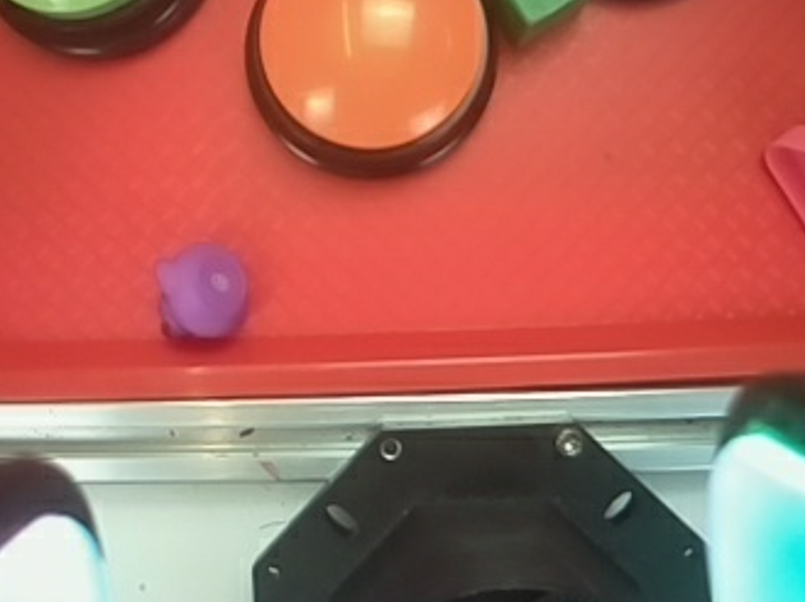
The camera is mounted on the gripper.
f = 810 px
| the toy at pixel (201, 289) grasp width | 2.9 centimeters |
